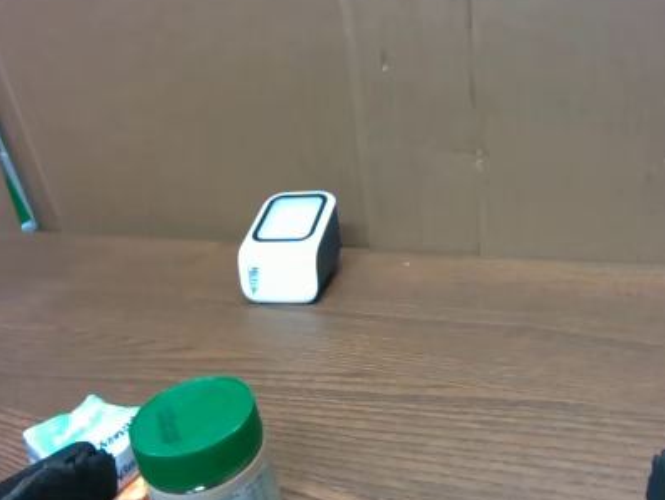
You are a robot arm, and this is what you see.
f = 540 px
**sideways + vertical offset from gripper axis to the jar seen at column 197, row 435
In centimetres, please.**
9.8 left, then 11.5 down

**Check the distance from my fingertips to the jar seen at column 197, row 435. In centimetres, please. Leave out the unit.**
20.5

